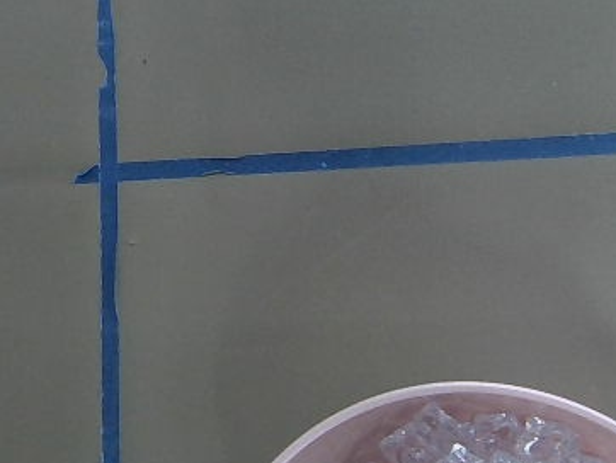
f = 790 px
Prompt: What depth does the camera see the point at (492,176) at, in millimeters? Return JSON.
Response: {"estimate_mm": 383}

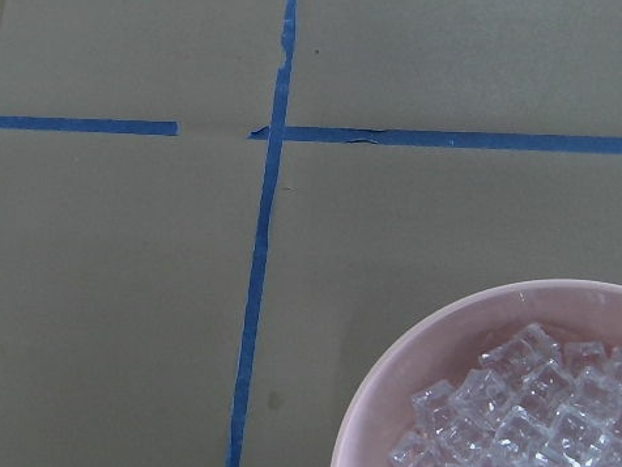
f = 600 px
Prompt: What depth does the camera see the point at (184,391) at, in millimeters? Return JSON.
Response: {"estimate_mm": 392}

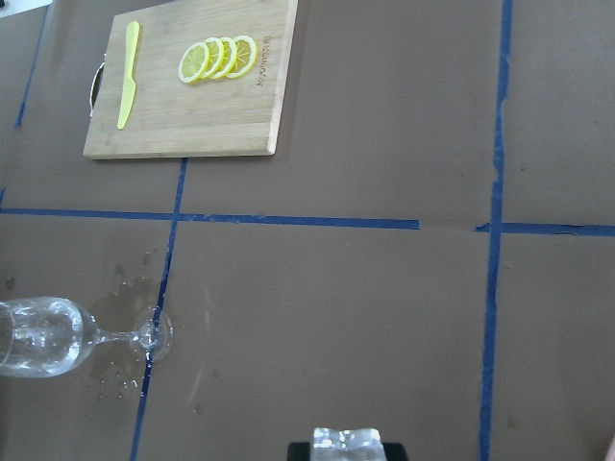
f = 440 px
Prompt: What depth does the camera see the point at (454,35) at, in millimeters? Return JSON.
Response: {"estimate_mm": 484}

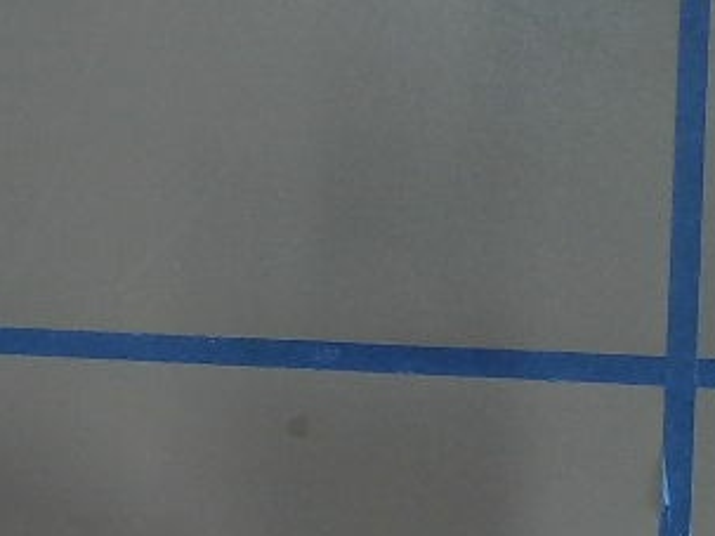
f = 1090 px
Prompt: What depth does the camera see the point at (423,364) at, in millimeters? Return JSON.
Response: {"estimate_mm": 377}

